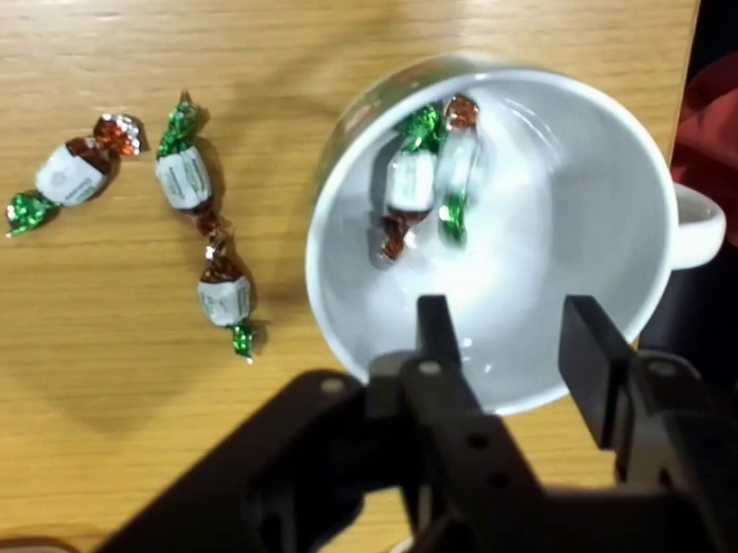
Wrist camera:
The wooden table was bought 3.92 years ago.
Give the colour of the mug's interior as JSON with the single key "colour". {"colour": "white"}
How much distance separates the camera from pixel column 634, row 444? Roughly is fine. 12 centimetres
depth from camera for pixel column 388, row 23
Roughly is fine. 26 centimetres
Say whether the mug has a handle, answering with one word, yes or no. Yes
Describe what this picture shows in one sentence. A black gripper is held over a white mug with two wrapped candies inside, while three more wrapped candies lie on the wooden table to its left.
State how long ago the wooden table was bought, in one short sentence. The wooden table was bought 3.92 years ago.
